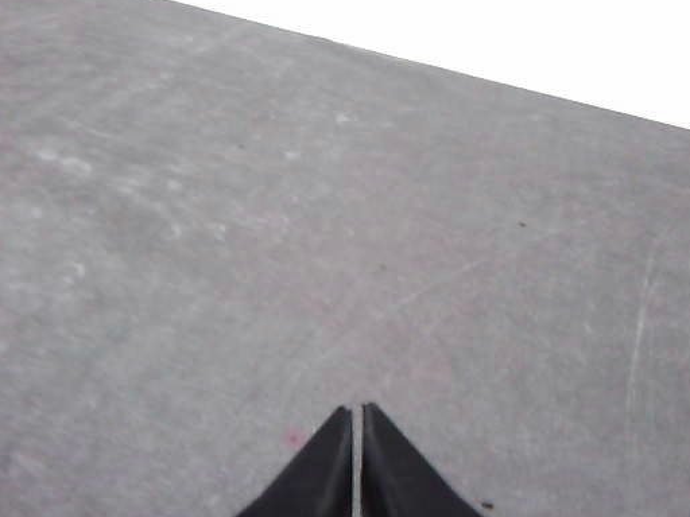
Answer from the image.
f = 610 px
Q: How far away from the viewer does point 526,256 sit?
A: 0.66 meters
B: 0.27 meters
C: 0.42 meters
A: C
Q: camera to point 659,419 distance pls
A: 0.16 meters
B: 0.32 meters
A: B
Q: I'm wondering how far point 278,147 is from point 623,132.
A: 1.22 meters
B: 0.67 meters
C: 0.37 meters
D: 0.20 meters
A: C
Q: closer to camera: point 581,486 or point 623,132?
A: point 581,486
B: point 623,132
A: A
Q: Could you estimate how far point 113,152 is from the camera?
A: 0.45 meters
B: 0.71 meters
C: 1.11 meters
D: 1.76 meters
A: A
